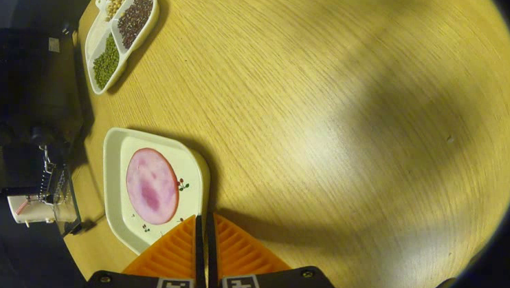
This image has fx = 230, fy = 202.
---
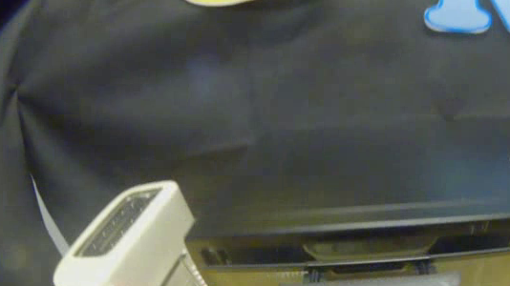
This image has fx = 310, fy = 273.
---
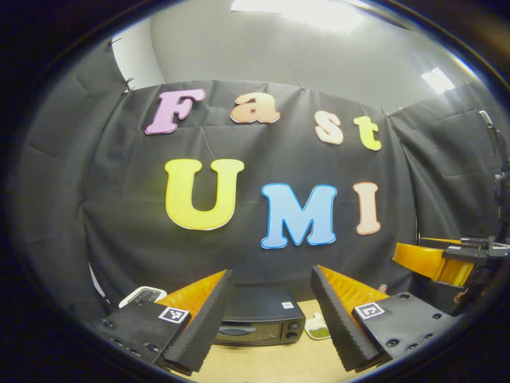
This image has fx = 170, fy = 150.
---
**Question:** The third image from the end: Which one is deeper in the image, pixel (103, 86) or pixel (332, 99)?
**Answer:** pixel (103, 86)

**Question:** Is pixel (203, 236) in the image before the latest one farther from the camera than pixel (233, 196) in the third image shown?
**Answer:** no

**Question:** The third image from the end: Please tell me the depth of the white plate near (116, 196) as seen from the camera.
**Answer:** approx. 20.9 centimetres

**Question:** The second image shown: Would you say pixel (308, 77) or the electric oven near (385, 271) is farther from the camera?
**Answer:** pixel (308, 77)

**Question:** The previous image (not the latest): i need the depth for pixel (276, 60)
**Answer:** approx. 52.9 centimetres

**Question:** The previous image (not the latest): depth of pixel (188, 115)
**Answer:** approx. 61.5 centimetres

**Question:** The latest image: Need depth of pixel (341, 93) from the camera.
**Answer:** approx. 106.5 centimetres

